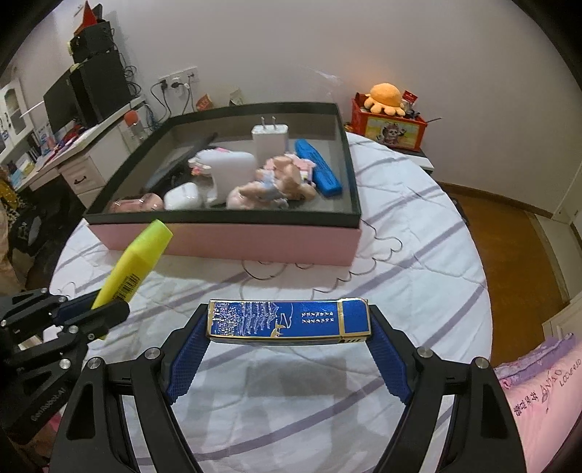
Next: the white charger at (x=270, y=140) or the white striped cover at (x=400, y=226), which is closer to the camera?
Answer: white striped cover
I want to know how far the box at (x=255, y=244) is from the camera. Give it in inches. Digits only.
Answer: 6.8
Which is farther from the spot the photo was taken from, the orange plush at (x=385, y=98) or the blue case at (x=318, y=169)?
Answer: orange plush
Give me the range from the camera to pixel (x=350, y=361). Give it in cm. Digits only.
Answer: 13.8
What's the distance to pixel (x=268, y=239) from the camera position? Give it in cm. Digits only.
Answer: 16.7
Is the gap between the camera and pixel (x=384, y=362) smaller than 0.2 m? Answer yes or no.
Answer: yes
